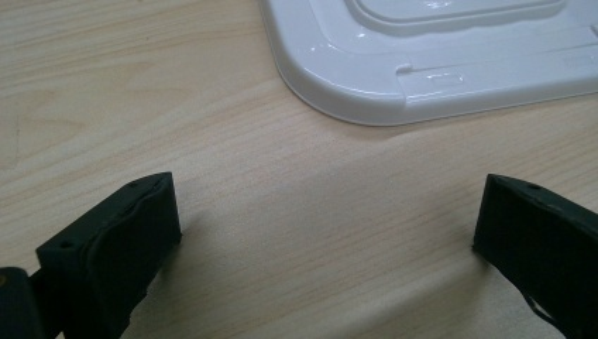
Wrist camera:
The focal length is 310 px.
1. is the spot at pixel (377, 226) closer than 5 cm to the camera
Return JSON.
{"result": false}
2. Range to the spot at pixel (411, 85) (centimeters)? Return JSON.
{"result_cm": 11.3}
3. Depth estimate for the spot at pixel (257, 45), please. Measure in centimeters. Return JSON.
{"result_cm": 13.5}
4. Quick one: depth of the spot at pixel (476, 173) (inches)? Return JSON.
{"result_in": 4.3}
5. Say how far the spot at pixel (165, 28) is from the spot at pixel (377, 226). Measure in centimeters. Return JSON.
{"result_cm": 12.7}
